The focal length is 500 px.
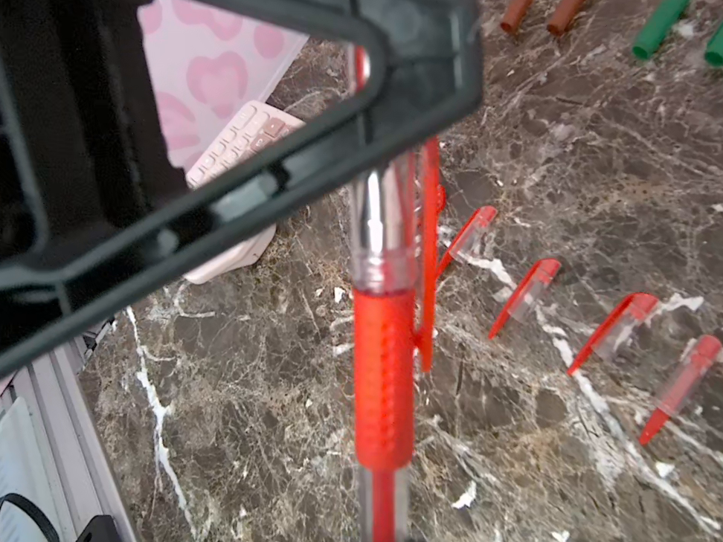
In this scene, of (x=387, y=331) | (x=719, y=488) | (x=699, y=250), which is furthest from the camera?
(x=699, y=250)

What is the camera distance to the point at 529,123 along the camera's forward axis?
30.0 cm

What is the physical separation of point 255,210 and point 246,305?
0.322 m

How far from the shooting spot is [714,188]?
234 mm

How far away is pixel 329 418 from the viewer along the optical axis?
311 mm

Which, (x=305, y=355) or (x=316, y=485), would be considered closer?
(x=316, y=485)

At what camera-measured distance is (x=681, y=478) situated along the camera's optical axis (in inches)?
8.20

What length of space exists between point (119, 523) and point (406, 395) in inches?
14.77

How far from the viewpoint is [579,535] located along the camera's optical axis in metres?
0.222

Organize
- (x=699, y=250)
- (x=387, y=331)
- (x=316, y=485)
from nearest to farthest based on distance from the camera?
1. (x=387, y=331)
2. (x=699, y=250)
3. (x=316, y=485)

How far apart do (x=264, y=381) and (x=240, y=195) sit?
29.5cm

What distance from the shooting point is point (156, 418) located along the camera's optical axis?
15.54 inches

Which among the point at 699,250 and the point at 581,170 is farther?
the point at 581,170

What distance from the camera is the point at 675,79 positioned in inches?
10.26

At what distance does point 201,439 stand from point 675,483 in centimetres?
29.0

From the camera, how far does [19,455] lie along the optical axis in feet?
1.557

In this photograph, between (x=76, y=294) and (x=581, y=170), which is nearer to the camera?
(x=76, y=294)

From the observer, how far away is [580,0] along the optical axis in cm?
30.1

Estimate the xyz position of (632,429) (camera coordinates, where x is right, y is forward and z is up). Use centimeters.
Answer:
(12.1, 22.3, -6.6)

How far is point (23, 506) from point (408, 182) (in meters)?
0.401

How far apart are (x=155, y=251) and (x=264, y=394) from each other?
0.289 meters

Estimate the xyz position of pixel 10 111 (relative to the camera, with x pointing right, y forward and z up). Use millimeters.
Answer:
(-47, 67, 20)

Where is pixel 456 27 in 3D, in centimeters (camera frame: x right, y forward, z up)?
(1.2, 6.2, 2.9)
